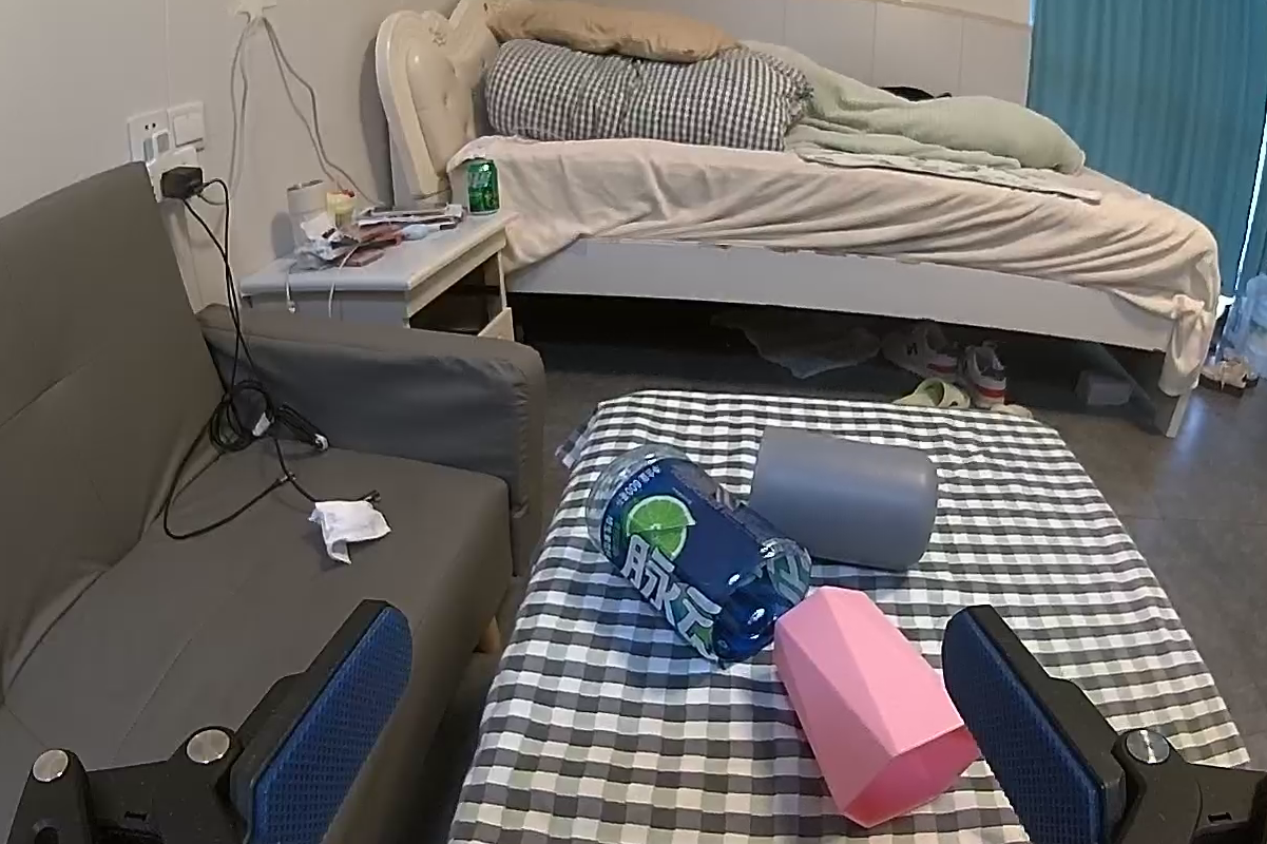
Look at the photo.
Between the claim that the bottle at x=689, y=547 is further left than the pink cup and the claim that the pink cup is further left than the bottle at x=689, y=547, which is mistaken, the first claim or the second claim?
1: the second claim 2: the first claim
1
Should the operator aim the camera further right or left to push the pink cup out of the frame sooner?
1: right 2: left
2
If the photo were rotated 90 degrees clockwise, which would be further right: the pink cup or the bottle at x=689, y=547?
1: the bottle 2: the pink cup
1
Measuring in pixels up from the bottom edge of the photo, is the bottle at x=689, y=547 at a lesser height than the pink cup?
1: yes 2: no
2
